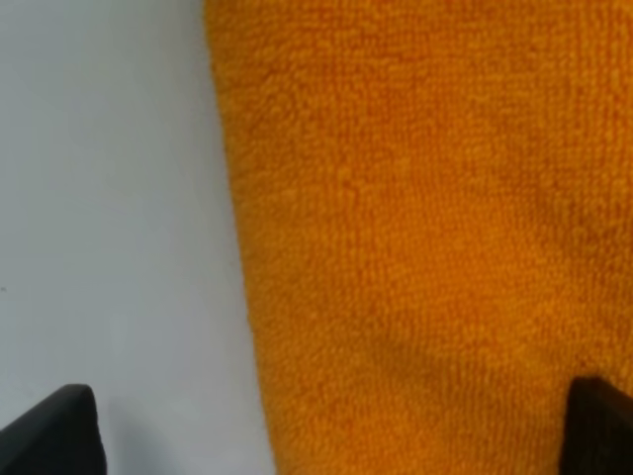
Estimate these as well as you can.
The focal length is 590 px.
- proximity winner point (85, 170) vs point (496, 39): Point (496, 39).
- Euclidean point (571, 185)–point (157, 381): 3.7 in.
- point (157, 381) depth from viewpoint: 5.2 in.
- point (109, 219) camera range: 4.9 in.
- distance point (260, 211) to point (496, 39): 2.0 in.
